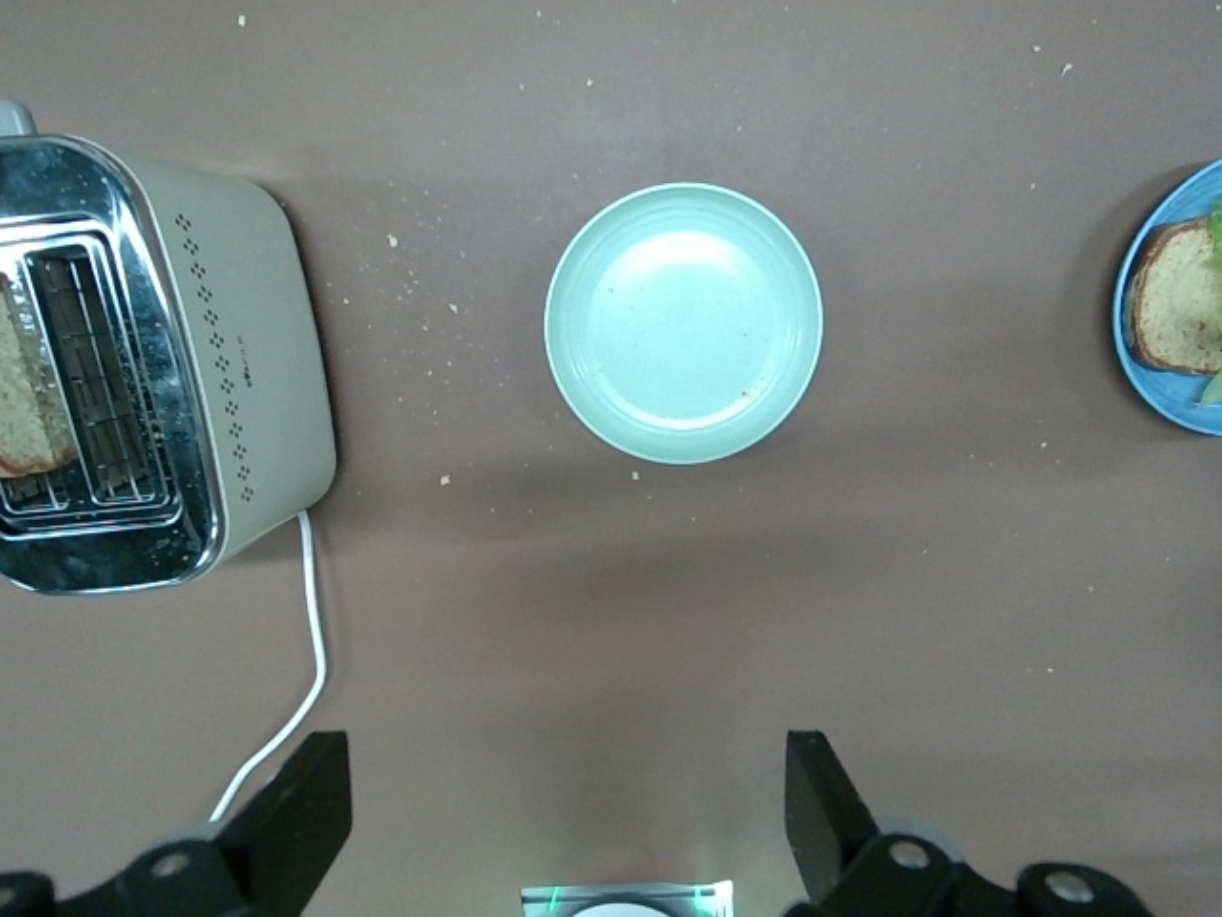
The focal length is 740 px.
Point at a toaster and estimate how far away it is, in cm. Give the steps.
Pixel: (155, 281)
Endpoints: (168, 165), (168, 583)
Size in pixels = 583 − 165 = 418 px
Actual size ≈ 23.8 cm
Depth = focal length × actual size ÷ size in pixels = 740 × 23.8 ÷ 418 = 42.1 cm
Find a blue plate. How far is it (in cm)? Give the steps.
Pixel: (684, 306)
Endpoints: (585, 423), (782, 225)
Size in pixels = √((782 − 585)² + (423 − 225)²) = 279 px
Actual size ≈ 19.8 cm
Depth = focal length × actual size ÷ size in pixels = 740 × 19.8 ÷ 279 = 52.5 cm
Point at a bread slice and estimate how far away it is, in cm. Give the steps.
Pixel: (1173, 325)
Endpoints: (1174, 224), (1174, 369)
Size in pixels = 369 − 224 = 145 px
Actual size ≈ 9.8 cm
Depth = focal length × actual size ÷ size in pixels = 740 × 9.8 ÷ 145 = 50.0 cm
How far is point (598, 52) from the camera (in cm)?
50.9
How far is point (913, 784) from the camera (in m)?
0.636
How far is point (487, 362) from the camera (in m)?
0.565
